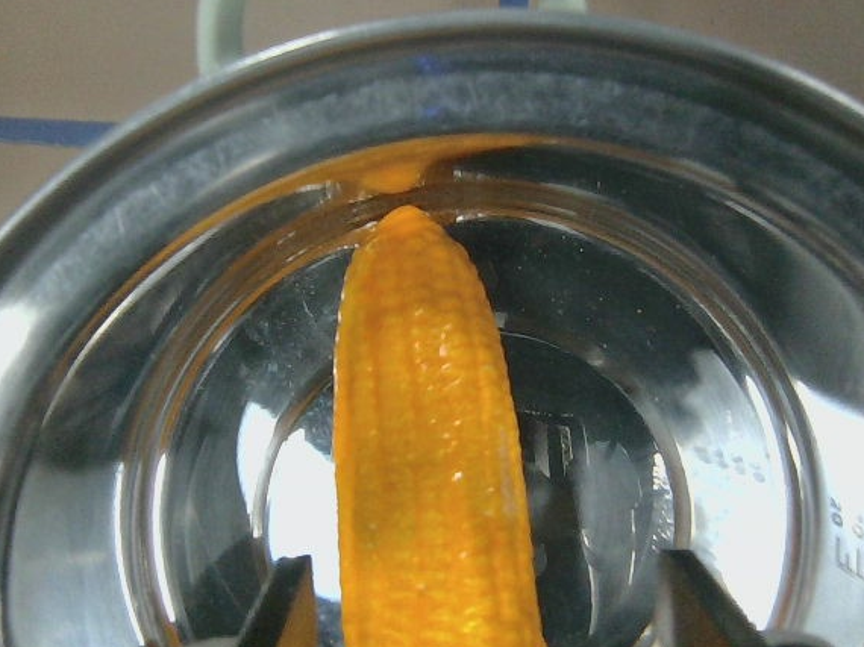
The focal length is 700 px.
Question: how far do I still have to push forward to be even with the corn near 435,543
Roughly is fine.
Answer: 0.01 m.

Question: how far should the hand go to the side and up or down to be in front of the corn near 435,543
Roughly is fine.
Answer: Left 0.01 m, up 0.01 m.

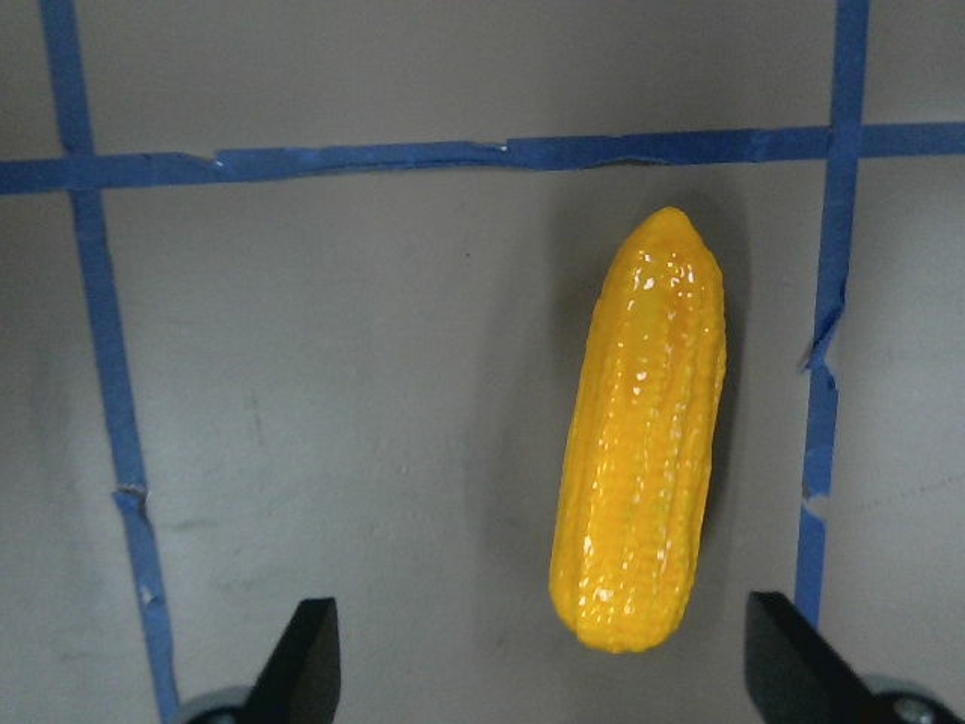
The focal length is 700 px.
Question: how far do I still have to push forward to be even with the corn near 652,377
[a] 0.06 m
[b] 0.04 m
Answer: [b] 0.04 m

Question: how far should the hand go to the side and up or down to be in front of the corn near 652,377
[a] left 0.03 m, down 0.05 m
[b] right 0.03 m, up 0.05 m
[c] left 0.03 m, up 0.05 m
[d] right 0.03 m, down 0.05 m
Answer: [b] right 0.03 m, up 0.05 m

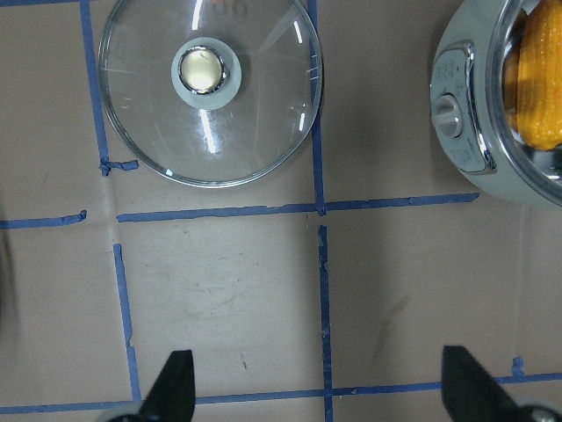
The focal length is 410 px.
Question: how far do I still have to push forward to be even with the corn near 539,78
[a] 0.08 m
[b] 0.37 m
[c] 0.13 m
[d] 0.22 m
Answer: [d] 0.22 m

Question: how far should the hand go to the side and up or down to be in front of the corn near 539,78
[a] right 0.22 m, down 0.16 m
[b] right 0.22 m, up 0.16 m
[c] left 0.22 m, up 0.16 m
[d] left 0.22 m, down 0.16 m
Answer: [b] right 0.22 m, up 0.16 m

